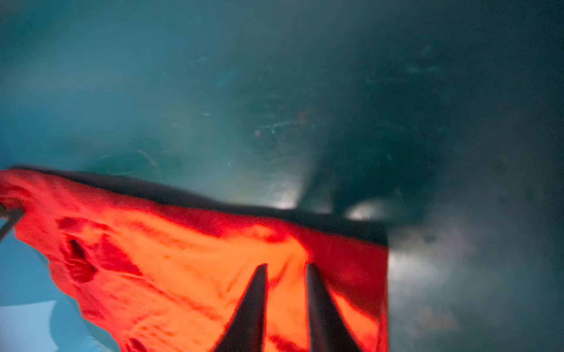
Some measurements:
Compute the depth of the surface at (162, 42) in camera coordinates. Close to 0.093 metres.
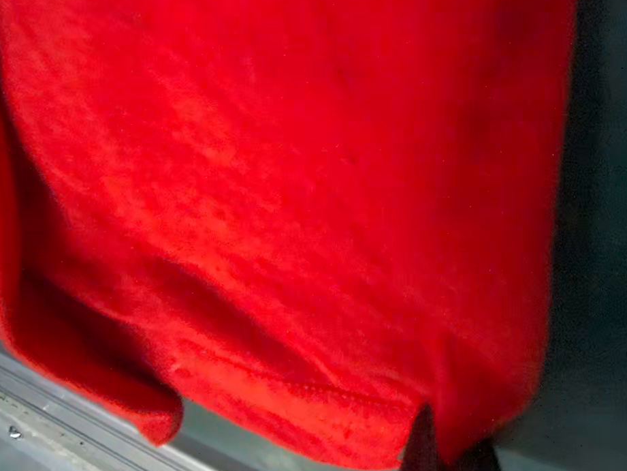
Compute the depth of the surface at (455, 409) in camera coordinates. Close to 0.087 metres.
